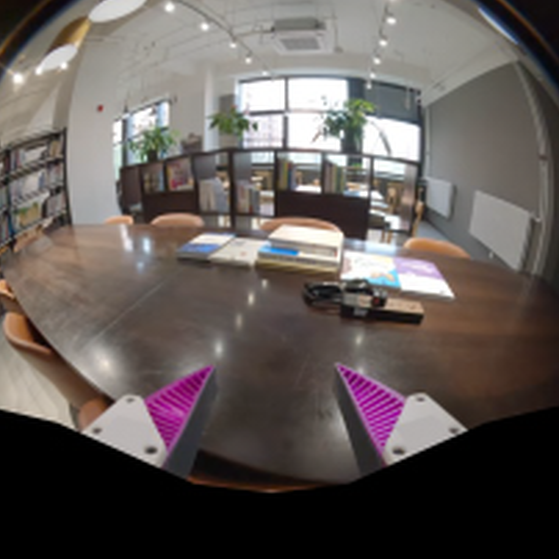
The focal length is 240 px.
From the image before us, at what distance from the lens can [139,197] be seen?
8.340ft

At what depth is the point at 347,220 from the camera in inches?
70.53

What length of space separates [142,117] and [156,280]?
26.343 ft

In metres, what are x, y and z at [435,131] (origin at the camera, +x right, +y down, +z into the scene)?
(3.813, -3.506, 4.013)

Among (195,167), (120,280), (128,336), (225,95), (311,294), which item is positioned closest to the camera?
(128,336)

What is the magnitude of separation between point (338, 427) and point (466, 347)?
39.0 centimetres

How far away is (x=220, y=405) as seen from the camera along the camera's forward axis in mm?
349

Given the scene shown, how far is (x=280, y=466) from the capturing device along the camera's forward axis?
25.7 cm

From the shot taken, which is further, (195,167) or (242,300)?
(195,167)

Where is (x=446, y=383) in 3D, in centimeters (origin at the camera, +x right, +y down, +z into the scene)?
(33.4, 20.8, 35.8)

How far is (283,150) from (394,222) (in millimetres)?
1126

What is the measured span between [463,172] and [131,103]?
371.74 inches

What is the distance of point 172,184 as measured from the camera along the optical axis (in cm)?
218.2

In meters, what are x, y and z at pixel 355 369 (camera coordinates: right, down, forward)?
(0.145, 0.170, 0.421)

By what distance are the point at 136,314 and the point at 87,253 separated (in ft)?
2.460

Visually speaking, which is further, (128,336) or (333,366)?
(128,336)

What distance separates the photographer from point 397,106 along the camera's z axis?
15.033 ft

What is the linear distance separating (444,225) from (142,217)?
5.405 metres

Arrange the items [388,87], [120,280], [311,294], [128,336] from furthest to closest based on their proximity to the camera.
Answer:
[388,87] > [120,280] > [311,294] > [128,336]

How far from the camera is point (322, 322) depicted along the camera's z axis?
0.553m

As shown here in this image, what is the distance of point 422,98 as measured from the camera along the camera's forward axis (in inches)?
162.52

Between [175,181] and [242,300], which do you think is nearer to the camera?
[242,300]

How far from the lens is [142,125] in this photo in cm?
546.6
